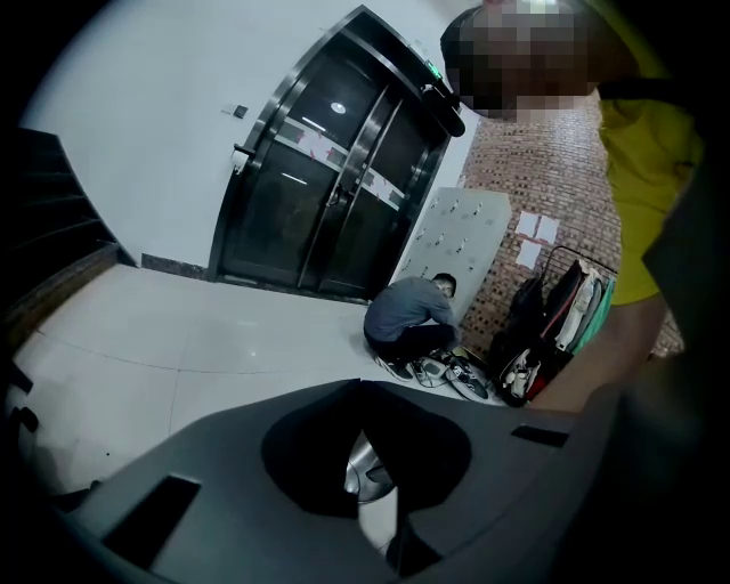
1. Please tell me whether the spot at (x=471, y=265) or the spot at (x=273, y=168) is farther from the camera.
Of the spot at (x=471, y=265) and the spot at (x=273, y=168), the one sitting further away is the spot at (x=471, y=265).
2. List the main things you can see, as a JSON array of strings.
["double doors", "crouching person", "person in a yellow top", "shoes", "lockers", "rack of bags or clothes", "sheets of paper on the wall", "stairs", "tiled floor"]
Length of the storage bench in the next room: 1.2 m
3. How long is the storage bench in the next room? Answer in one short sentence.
The storage bench in the next room is 1.2 m long.
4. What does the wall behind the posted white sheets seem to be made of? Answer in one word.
Brick
5. How far is the person at (x=414, y=319) from me, looking through this camera?
The camera depth at the person at (x=414, y=319) is 1.09m.
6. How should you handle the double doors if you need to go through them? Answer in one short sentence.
Use the handle and open them slowly, making sure nobody is in the way.
